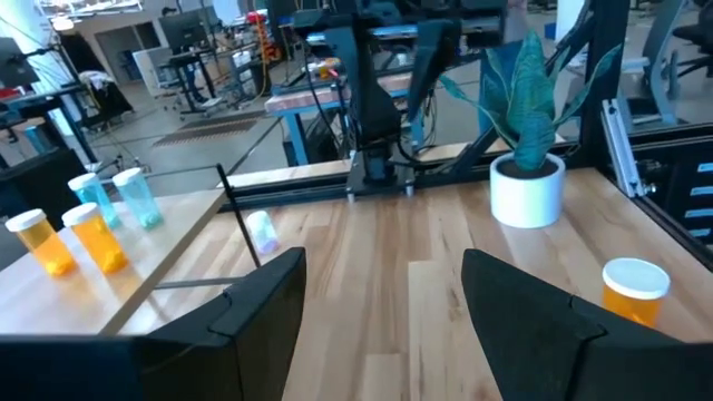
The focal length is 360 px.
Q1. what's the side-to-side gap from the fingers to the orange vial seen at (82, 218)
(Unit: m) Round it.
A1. About 0.25 metres to the left, I think.

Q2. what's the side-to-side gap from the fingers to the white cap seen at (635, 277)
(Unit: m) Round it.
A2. About 0.23 metres to the right, I think.

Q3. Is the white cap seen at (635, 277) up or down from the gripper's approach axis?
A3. Move the gripper down.

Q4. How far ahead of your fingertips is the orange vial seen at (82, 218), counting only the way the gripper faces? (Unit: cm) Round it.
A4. It's 19 centimetres.

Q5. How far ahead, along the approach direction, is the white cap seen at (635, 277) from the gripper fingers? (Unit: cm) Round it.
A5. Looks like 17 centimetres.

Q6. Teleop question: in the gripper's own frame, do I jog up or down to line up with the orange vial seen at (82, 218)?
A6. Shift down.

